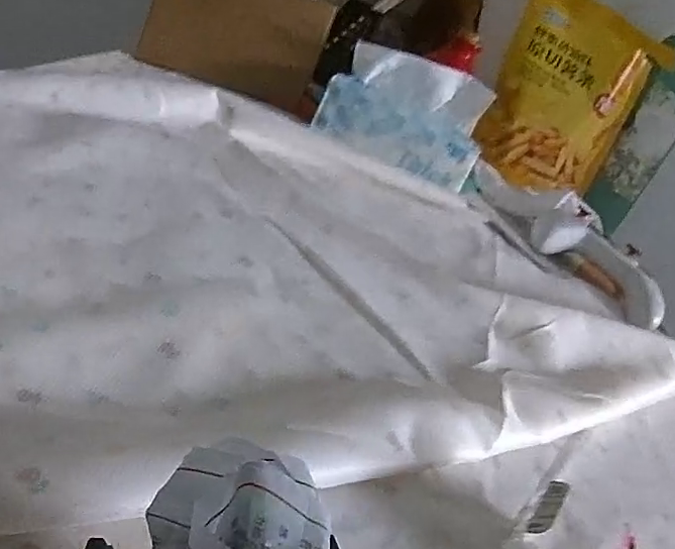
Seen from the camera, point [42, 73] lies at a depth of 38.9 centimeters.
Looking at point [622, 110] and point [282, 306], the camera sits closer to point [282, 306].
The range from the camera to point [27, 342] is 18.4 centimeters.
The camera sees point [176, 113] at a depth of 41.0 centimeters.
